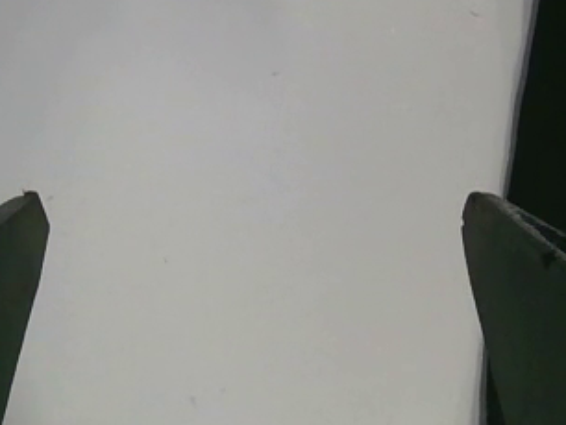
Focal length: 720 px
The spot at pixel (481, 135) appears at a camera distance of 321 mm.
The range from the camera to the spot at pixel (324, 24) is 279 mm.
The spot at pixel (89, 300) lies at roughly 312 mm from the camera.
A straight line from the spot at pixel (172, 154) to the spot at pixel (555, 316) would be 204 mm long.
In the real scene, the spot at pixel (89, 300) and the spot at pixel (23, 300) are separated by 180 mm, point to point.
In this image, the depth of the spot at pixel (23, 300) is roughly 137 mm.
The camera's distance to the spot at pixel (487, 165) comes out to 329 mm.
